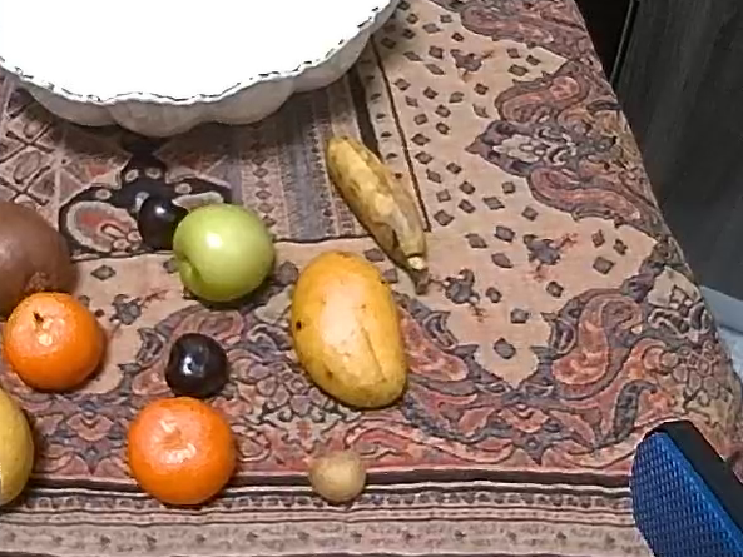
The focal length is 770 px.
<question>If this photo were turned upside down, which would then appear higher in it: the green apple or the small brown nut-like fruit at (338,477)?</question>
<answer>the small brown nut-like fruit</answer>
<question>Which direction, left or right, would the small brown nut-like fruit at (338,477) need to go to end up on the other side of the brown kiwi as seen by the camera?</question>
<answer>left</answer>
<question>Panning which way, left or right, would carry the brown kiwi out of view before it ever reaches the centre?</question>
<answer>right</answer>
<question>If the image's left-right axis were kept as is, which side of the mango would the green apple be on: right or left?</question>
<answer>left</answer>
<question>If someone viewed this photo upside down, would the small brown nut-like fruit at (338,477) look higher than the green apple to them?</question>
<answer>yes</answer>
